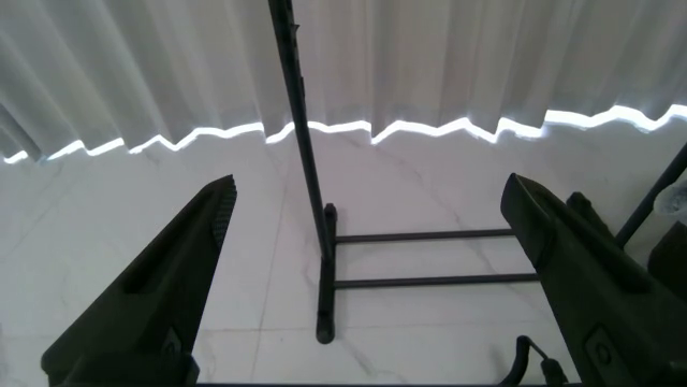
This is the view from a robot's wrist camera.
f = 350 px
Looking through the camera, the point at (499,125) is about 1.279 m away.
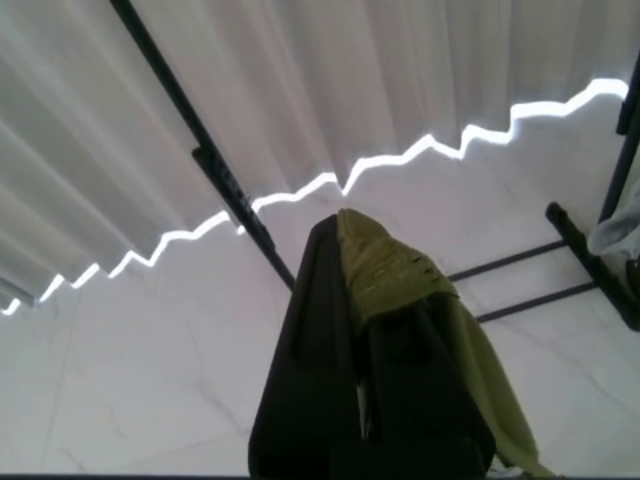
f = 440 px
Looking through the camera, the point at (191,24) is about 1.127 m away.
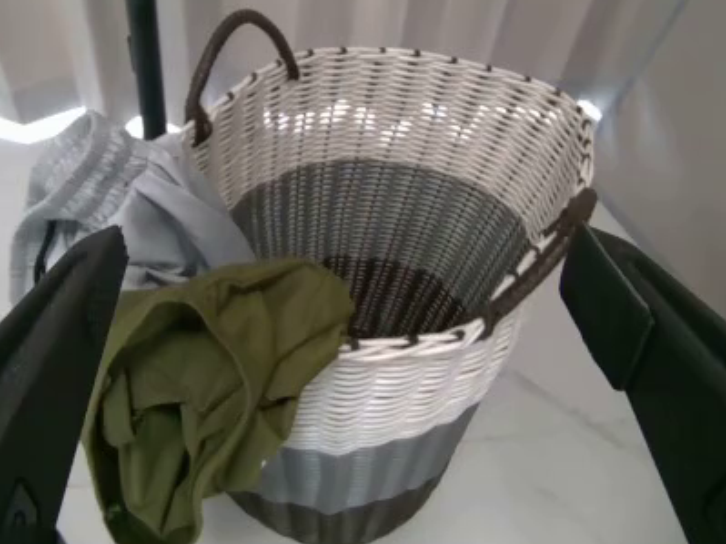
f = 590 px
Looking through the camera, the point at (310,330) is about 0.334 m away.
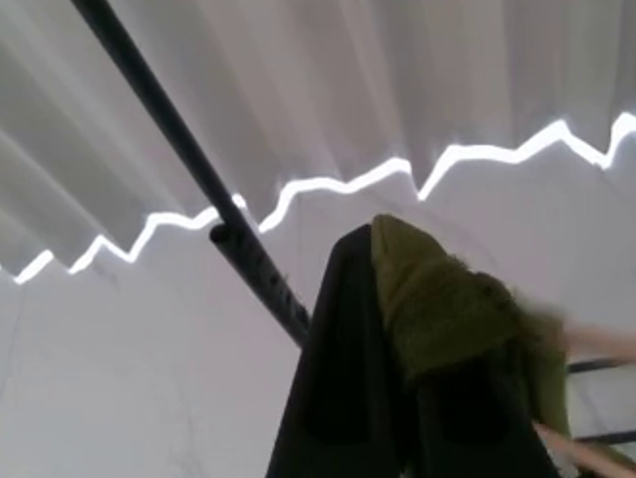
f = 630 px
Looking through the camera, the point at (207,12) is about 1.162 m away.
